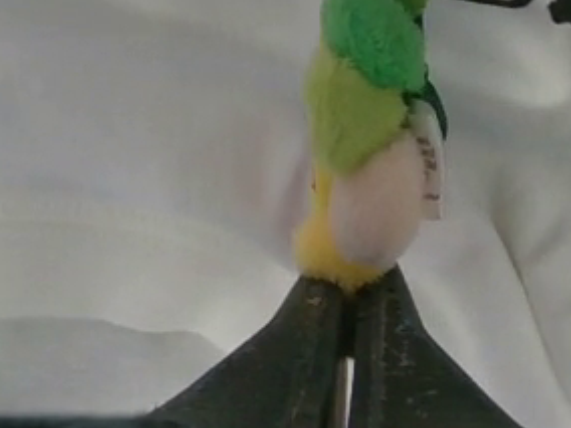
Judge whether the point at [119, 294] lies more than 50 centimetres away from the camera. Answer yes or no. no
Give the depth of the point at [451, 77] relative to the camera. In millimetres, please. approx. 184 millimetres
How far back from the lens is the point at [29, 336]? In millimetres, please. approx. 197 millimetres
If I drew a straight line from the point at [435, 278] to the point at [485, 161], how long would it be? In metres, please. approx. 0.031 metres
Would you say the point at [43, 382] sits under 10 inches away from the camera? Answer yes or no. yes
